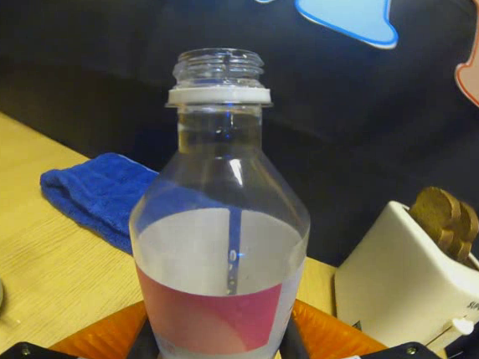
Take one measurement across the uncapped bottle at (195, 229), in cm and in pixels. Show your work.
True size ≈ 6.1 cm
Opposite edges: (130, 237), (308, 216)
Apparent size = √((308 - 130)² + (237 - 216)²) = 179 px
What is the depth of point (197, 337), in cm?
8.2
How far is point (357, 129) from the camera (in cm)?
32.1
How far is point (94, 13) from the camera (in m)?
0.325
